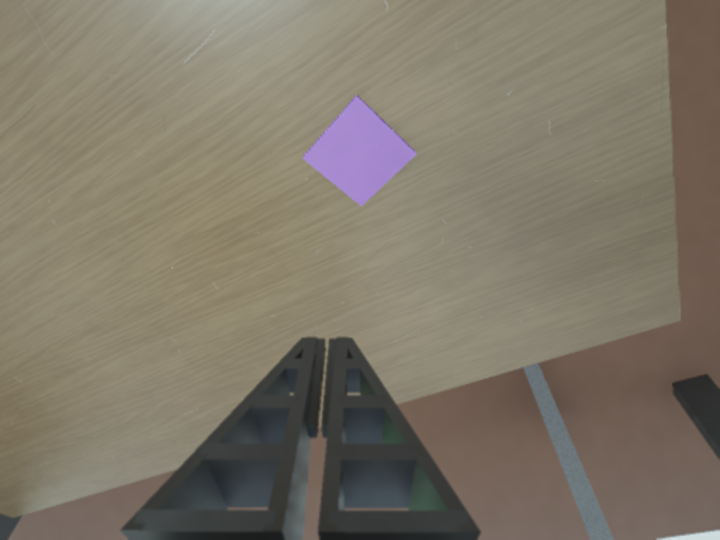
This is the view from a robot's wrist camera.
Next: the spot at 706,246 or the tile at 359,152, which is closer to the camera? the tile at 359,152
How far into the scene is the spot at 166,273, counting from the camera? About 34.2 centimeters from the camera.
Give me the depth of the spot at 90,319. 37.9 centimeters, roughly.
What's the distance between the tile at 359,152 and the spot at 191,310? The distance is about 22.4 centimeters.
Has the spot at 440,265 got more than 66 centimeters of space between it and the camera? Nope.
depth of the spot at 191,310 It's about 37.0 centimeters away.
